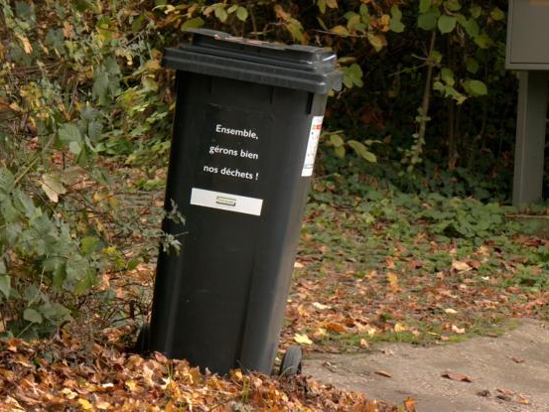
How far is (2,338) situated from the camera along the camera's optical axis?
366 inches

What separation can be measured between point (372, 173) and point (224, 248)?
38.4 ft

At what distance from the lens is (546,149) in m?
22.8

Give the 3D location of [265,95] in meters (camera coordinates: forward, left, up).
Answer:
(9.64, 0.04, 0.48)

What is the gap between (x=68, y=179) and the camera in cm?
904

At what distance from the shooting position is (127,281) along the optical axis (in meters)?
11.4

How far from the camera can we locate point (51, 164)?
932 centimetres

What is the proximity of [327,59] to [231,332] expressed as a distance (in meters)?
1.32

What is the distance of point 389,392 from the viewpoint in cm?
1057

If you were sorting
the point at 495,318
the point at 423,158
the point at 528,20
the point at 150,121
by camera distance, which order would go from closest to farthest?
the point at 150,121 < the point at 495,318 < the point at 528,20 < the point at 423,158

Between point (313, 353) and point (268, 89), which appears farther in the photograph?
point (313, 353)

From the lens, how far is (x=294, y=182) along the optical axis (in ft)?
31.9

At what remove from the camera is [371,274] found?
51.6 feet

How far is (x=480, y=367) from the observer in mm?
11744

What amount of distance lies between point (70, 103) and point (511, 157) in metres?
13.7

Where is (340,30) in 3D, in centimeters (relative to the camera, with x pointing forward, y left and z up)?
(1943, -58, 155)

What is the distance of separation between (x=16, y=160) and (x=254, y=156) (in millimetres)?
1135

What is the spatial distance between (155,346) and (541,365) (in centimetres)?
285

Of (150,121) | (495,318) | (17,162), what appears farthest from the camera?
(495,318)

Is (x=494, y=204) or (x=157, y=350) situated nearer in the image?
(x=157, y=350)

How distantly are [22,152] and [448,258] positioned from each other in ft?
26.2

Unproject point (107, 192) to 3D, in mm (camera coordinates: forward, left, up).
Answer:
(9905, 750, 62)

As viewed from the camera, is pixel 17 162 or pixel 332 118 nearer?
pixel 17 162
